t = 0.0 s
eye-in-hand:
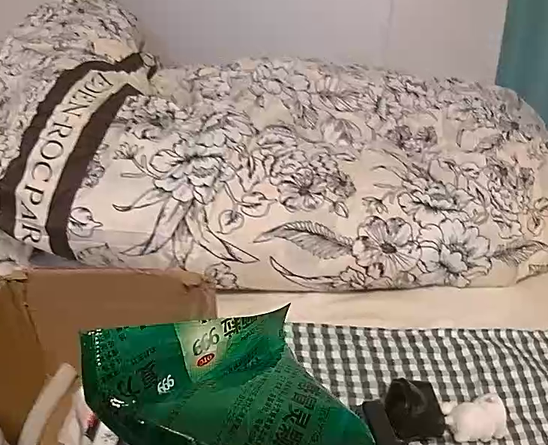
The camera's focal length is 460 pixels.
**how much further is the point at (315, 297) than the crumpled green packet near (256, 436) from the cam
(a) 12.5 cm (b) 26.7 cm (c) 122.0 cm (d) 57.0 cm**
(d) 57.0 cm

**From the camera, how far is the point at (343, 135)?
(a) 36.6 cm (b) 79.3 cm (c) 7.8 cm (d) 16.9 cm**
(b) 79.3 cm

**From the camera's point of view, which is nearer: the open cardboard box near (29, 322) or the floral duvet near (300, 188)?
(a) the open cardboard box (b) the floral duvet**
(a) the open cardboard box

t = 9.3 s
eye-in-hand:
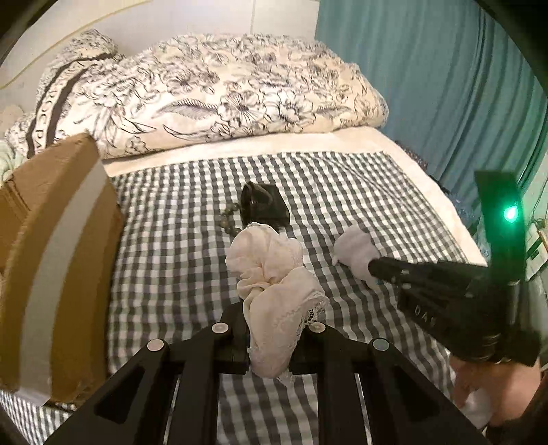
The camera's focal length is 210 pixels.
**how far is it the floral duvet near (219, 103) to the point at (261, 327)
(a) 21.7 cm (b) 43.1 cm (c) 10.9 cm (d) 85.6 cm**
(b) 43.1 cm

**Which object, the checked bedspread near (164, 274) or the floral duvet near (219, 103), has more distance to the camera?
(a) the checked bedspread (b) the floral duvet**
(b) the floral duvet

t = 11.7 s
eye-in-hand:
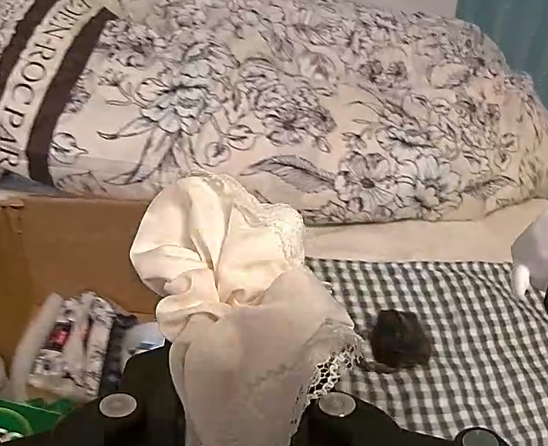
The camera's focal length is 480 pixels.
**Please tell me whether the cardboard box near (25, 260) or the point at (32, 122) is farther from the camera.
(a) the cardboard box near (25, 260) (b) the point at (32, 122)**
(b) the point at (32, 122)

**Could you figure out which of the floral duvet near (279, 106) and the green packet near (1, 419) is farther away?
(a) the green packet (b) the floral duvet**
(b) the floral duvet

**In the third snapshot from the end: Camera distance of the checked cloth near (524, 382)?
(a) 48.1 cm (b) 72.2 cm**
(a) 48.1 cm

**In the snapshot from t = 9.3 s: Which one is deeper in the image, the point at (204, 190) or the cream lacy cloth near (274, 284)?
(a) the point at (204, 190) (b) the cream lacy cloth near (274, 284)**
(a) the point at (204, 190)

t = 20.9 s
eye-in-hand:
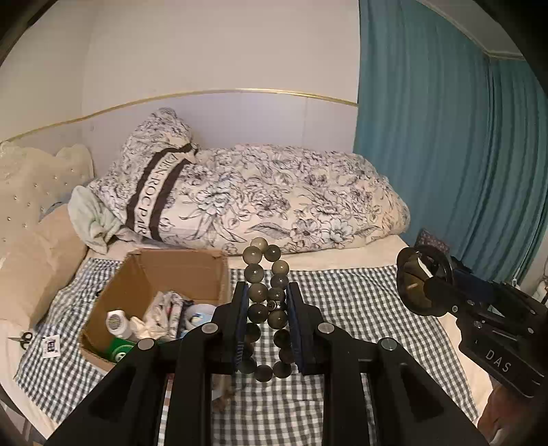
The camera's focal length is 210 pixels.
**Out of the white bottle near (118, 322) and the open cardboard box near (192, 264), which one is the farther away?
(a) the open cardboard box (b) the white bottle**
(a) the open cardboard box

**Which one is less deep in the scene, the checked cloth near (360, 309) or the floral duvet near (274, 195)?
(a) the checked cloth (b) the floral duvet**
(a) the checked cloth

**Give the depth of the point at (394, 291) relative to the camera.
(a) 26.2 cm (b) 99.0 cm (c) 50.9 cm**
(c) 50.9 cm

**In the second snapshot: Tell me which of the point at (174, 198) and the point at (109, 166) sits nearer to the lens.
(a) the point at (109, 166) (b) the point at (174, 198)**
(b) the point at (174, 198)

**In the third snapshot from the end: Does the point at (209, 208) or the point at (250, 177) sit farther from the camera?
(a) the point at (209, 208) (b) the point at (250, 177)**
(b) the point at (250, 177)

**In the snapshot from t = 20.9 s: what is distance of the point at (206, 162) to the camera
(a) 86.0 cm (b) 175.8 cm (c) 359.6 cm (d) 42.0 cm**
(a) 86.0 cm

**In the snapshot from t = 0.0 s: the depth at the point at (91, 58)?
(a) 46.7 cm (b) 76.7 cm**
(b) 76.7 cm

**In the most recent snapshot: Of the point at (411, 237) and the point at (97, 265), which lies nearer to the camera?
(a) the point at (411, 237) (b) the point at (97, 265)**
(b) the point at (97, 265)

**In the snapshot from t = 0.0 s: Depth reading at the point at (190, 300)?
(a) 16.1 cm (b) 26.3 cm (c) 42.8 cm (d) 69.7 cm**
(c) 42.8 cm

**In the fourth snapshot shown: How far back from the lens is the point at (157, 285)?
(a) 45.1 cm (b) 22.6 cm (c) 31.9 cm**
(a) 45.1 cm

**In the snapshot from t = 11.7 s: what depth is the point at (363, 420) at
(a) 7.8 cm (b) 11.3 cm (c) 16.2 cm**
(a) 7.8 cm

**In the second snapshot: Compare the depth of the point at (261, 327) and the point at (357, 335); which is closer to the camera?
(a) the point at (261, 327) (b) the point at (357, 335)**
(a) the point at (261, 327)

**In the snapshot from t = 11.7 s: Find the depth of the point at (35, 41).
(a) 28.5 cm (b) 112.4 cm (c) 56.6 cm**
(c) 56.6 cm

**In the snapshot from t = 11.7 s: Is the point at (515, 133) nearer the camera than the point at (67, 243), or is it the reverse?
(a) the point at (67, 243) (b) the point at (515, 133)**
(a) the point at (67, 243)

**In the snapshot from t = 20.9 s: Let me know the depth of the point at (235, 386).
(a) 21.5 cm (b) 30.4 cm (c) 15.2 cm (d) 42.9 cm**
(b) 30.4 cm

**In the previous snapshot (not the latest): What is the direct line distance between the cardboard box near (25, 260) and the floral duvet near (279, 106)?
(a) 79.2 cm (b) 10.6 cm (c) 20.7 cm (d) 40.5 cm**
(d) 40.5 cm

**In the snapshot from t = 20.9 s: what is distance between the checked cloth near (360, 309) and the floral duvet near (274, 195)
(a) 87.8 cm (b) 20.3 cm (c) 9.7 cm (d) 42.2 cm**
(d) 42.2 cm

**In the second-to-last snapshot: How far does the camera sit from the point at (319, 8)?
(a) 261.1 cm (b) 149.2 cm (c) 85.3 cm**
(c) 85.3 cm

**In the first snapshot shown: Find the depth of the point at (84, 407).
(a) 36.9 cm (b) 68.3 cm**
(a) 36.9 cm

